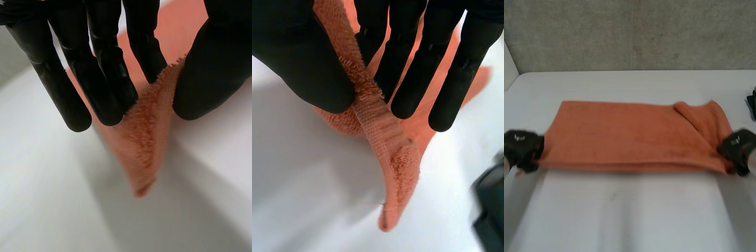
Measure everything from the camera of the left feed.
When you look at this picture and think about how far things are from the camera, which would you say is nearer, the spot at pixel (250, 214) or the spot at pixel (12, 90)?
spot at pixel (250, 214)

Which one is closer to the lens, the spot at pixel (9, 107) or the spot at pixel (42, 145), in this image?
spot at pixel (42, 145)

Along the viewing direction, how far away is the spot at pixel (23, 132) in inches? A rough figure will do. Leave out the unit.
14

